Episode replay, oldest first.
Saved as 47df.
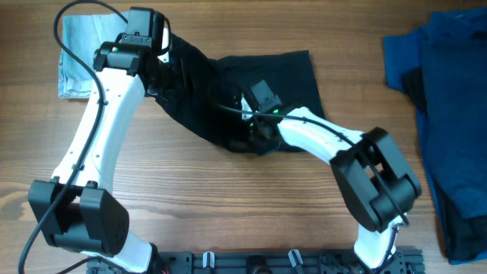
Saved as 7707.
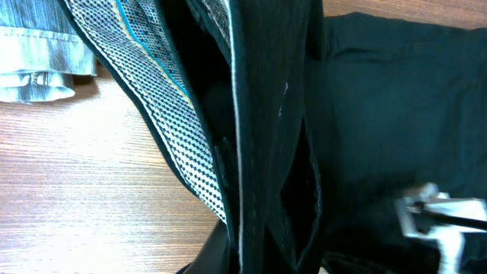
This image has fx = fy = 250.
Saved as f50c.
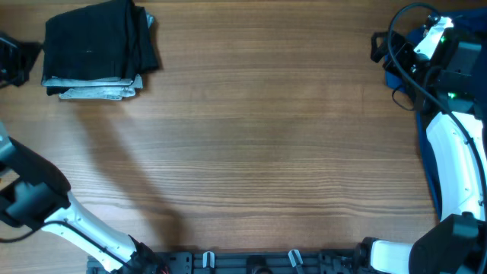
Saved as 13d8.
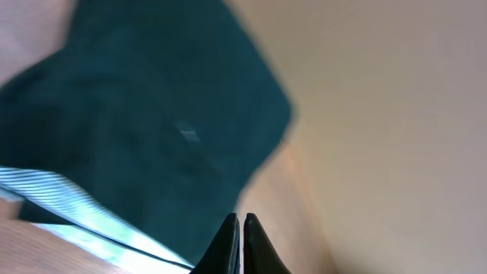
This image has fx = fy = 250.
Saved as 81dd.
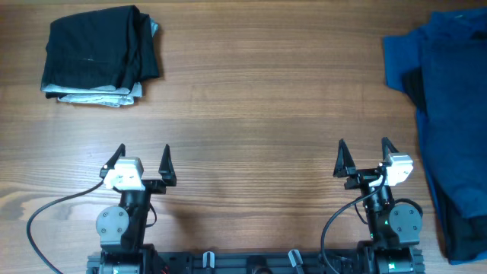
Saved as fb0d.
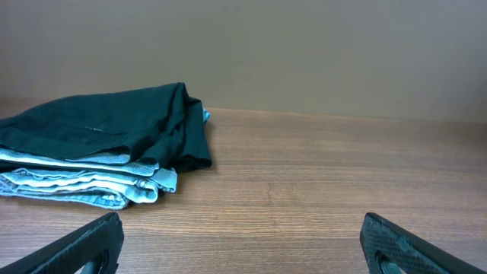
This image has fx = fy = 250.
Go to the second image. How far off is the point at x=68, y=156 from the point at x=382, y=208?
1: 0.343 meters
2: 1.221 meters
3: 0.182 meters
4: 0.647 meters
1: 0.343 meters

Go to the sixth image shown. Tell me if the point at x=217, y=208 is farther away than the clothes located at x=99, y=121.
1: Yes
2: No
2: No

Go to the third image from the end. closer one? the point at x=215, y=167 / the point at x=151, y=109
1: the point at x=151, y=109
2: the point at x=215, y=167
1: the point at x=151, y=109

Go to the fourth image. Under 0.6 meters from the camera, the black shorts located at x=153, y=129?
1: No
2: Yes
2: Yes

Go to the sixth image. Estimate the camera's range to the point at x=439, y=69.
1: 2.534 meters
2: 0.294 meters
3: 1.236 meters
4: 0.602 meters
4: 0.602 meters

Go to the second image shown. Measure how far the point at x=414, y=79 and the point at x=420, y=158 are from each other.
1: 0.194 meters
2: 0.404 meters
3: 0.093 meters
3: 0.093 meters

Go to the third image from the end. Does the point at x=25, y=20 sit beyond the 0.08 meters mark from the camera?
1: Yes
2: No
1: Yes

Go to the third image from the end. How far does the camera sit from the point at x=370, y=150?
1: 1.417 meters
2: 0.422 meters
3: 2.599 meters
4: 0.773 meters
2: 0.422 meters

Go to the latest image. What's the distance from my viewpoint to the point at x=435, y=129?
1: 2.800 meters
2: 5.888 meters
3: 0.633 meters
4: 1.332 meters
3: 0.633 meters

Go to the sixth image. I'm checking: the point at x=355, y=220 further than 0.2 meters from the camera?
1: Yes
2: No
1: Yes

